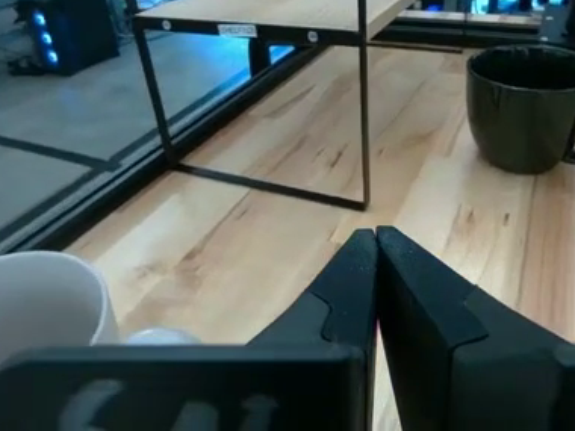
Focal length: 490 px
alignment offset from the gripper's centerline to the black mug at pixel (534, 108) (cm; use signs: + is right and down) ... (15, 3)
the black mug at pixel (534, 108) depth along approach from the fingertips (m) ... 0.28
